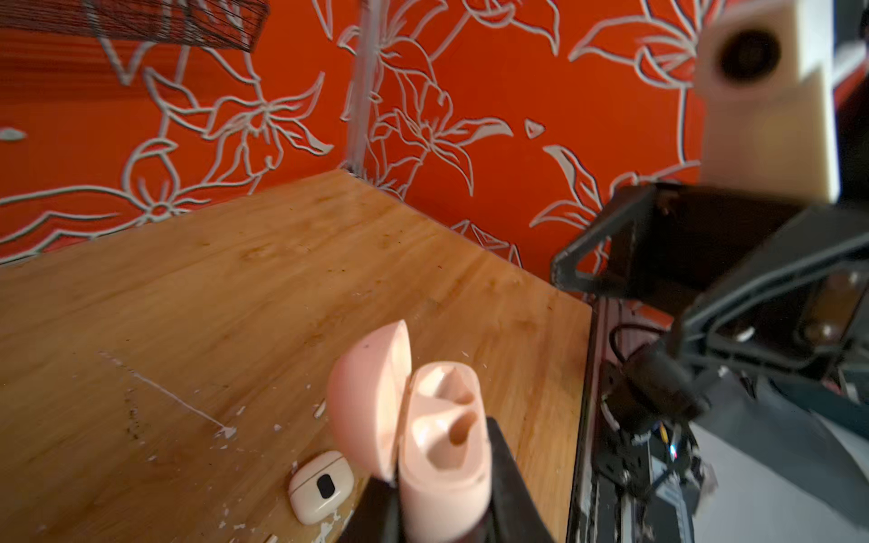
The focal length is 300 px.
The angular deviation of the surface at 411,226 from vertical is 90°.
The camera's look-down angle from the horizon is 36°.
